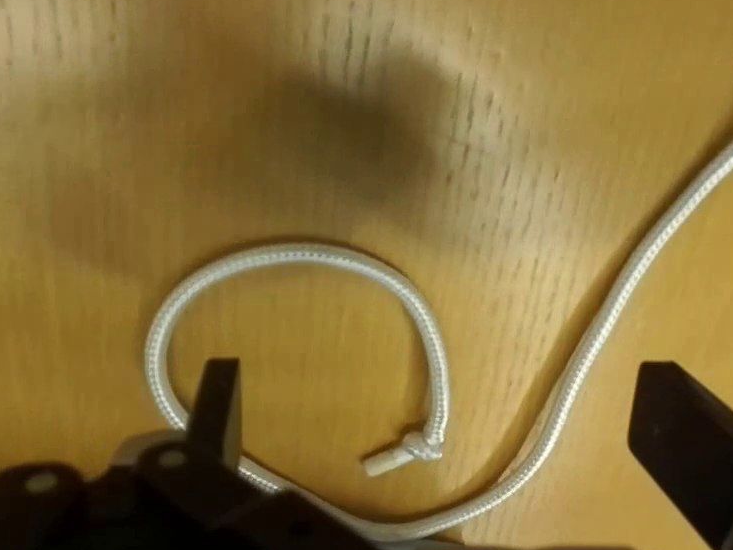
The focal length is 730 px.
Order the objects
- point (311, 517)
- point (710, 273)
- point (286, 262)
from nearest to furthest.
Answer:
point (311, 517) < point (286, 262) < point (710, 273)

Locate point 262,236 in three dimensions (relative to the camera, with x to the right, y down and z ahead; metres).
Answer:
(-0.029, -0.011, 0.204)

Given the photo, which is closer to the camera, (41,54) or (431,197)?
(41,54)

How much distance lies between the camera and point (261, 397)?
229 mm

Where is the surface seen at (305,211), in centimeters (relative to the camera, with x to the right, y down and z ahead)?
(-1.7, -1.8, 20.3)

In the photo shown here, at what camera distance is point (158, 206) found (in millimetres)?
193

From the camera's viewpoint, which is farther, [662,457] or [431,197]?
[431,197]

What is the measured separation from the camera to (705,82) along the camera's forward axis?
0.210m

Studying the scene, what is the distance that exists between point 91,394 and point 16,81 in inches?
3.71

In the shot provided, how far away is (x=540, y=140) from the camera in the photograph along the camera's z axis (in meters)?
0.208

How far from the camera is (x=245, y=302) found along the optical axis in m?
0.213

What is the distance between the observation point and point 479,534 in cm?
27.9

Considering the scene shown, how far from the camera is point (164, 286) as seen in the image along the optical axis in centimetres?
20.4

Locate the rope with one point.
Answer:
(587, 351)

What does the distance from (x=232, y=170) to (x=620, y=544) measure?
0.217 m

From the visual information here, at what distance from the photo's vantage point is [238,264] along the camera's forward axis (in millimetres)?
201

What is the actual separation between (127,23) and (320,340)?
10.5 centimetres

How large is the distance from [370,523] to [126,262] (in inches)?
5.06
